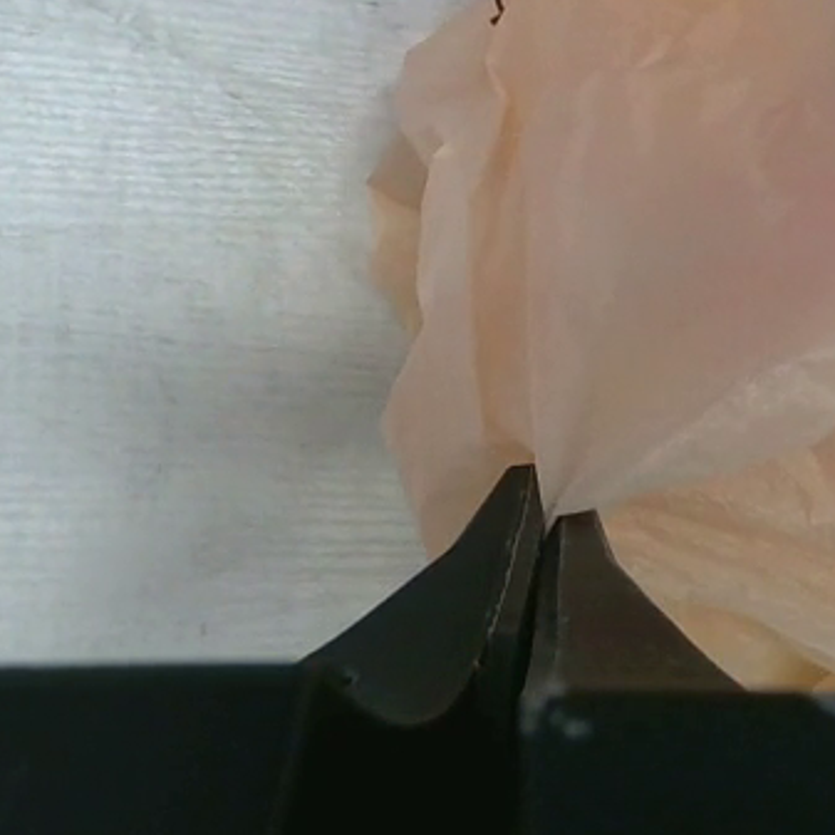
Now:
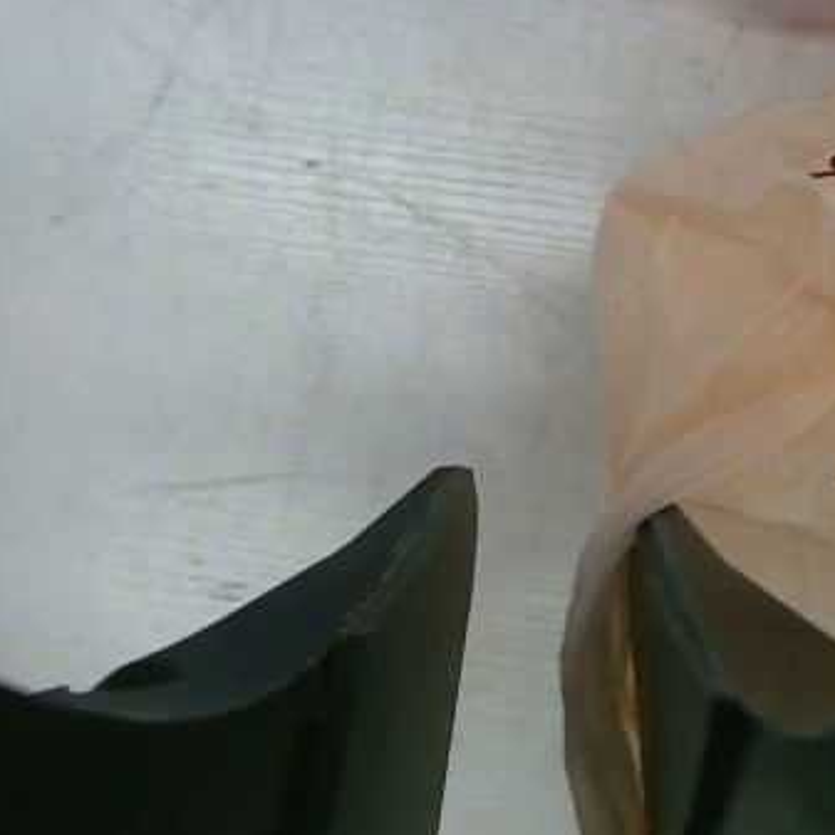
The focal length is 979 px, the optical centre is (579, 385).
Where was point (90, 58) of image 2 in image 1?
out of view
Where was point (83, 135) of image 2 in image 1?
out of view
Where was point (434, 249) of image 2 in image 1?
[103, 40]
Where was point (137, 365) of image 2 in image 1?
out of view
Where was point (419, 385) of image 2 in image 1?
[103, 212]
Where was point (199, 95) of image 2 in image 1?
out of view
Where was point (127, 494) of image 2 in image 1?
out of view
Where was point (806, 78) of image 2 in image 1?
out of view
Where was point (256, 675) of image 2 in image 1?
on the gripper
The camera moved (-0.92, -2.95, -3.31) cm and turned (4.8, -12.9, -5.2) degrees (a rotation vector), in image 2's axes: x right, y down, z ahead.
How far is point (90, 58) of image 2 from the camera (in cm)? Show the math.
In image 1: out of view, so can't triangulate
Depth ≈ 28.1 cm
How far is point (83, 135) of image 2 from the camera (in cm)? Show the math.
In image 1: out of view, so can't triangulate
Depth ≈ 28.2 cm
